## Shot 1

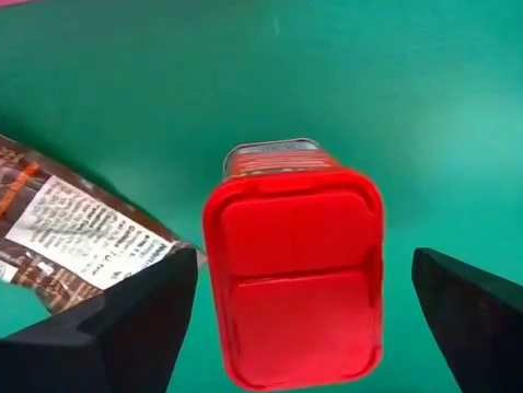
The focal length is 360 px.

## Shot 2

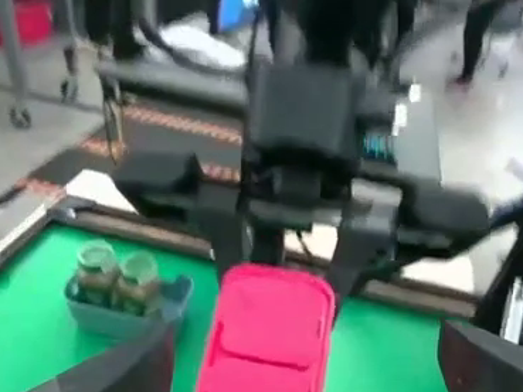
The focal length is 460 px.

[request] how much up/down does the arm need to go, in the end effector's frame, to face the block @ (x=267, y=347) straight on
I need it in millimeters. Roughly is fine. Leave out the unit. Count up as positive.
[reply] -38
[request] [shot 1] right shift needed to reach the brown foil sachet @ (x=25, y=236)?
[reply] No
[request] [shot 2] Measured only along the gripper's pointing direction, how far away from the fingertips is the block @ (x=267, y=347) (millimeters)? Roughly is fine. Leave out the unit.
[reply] 60
